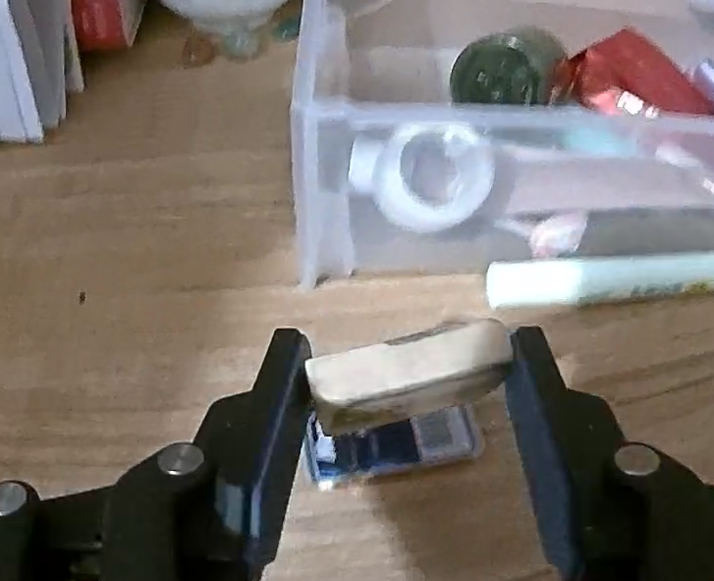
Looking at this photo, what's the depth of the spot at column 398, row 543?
It's 16.0 centimeters away.
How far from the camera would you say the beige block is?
The depth is 11.1 centimeters.
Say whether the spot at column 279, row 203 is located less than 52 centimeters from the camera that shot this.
Yes.
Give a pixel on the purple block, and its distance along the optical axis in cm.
I don't see a purple block.
